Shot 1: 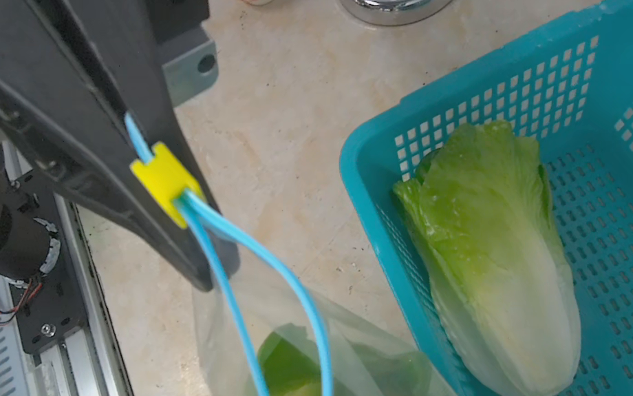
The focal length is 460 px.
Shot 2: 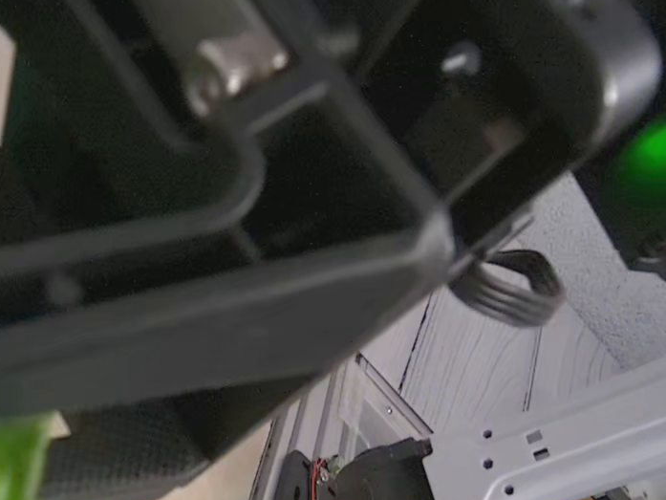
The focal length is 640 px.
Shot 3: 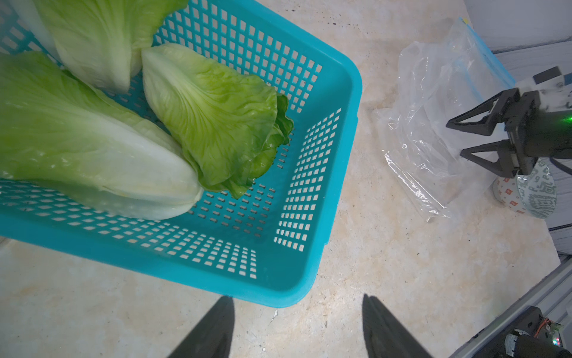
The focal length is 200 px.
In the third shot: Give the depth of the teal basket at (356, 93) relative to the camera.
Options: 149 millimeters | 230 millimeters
230 millimeters

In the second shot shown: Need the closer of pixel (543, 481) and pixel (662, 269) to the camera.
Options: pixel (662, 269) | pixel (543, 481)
pixel (662, 269)

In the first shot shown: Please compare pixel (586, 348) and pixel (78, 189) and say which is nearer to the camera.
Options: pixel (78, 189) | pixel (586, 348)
pixel (78, 189)

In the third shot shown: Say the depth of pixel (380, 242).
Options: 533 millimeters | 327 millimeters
327 millimeters

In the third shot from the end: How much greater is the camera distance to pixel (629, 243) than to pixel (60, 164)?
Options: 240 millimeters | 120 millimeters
240 millimeters

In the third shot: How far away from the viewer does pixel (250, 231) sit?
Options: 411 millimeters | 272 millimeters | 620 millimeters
272 millimeters

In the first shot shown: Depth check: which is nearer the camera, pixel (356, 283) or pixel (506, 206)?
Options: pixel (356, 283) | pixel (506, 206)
pixel (506, 206)

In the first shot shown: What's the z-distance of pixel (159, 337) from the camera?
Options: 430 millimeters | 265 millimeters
430 millimeters

